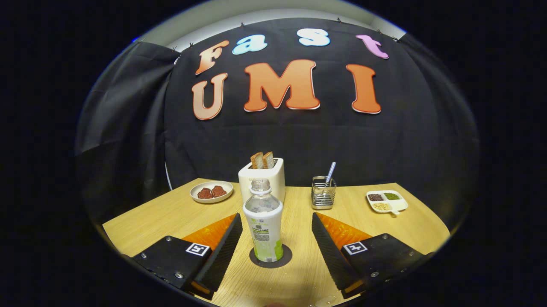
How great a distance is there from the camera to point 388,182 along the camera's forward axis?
1.651 ft

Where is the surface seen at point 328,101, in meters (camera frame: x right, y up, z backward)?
(0.209, 0.271, -0.499)

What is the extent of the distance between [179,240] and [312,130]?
56.5 centimetres

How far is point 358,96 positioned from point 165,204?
0.93 m

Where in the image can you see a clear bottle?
(263, 221)

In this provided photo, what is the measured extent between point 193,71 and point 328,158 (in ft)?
3.42

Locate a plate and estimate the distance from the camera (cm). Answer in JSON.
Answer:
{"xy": [211, 191], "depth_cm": 50.1}

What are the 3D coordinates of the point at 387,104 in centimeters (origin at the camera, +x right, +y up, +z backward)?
(48.3, 27.4, -42.2)

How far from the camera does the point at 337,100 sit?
48.7 centimetres

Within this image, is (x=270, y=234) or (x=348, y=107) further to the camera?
(x=348, y=107)

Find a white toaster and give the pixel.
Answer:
[273,179]

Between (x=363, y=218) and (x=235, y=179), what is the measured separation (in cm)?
61.9

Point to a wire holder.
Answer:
(323, 193)

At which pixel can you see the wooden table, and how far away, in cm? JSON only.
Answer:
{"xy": [171, 213], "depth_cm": 33.7}

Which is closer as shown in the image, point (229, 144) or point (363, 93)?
point (363, 93)

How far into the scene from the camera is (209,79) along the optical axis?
24.42 inches

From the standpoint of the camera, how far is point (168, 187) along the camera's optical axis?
2.731 feet

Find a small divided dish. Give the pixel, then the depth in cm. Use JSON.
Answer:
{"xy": [386, 201], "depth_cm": 34.6}

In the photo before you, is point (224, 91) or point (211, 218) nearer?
point (211, 218)

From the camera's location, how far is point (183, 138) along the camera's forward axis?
0.75 meters

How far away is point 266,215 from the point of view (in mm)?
163

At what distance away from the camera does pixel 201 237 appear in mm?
86

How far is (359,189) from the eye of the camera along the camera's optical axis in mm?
487
